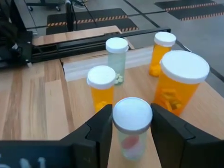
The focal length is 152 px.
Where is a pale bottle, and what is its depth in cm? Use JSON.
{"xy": [116, 59], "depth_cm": 18.7}
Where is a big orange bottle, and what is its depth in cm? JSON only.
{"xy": [179, 80], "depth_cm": 14.0}
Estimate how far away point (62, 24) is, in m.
2.424
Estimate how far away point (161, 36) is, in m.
0.199
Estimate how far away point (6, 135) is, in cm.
31.3
